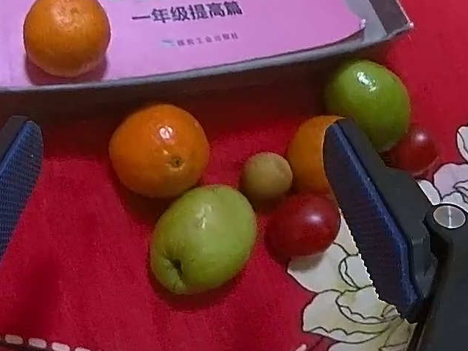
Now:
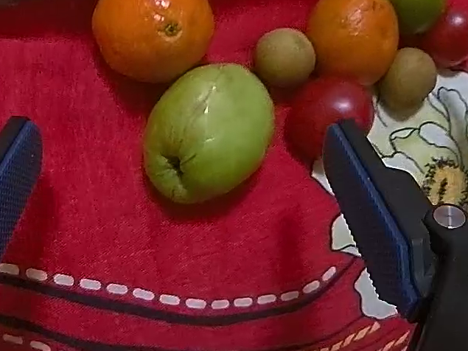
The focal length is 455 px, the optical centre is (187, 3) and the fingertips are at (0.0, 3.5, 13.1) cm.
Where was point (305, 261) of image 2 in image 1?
[281, 340]
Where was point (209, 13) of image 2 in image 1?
[206, 145]
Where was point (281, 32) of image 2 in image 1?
[265, 156]
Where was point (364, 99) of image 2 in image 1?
[332, 212]
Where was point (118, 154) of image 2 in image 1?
[129, 256]
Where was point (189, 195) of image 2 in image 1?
[187, 288]
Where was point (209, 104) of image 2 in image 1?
[205, 218]
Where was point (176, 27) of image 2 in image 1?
[180, 160]
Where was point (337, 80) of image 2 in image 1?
[310, 195]
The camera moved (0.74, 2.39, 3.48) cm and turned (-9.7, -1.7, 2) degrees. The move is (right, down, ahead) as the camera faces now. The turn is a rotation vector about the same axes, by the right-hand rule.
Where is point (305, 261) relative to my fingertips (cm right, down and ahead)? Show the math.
Match in image 1: (281, 340)
Lens distortion: too large to triangulate
Estimated depth: about 14.3 cm
Right of the camera: about 4.3 cm
Down from the camera: about 9.4 cm
From the fingertips = (right, down, depth) - fingertips = (4.3, 9.4, 14.3) - (0.0, 3.5, 13.1) = (4.3, 5.9, 1.2) cm
Between the fingers? no
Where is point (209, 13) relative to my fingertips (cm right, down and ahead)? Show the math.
Match in image 1: (206, 145)
Lens distortion: too large to triangulate
Estimated depth: about 15.4 cm
Right of the camera = (x - centre x) * depth / focal length = (209 - 187) * 15.4 / 455 = 0.7 cm
Down from the camera = (y - centre y) * depth / focal length = (13 - 3) * 15.4 / 455 = 0.3 cm
From the fingertips = (right, down, depth) - fingertips = (0.7, 0.3, 15.4) - (0.0, 3.5, 13.1) = (0.7, -3.2, 2.3) cm
Between the fingers? no
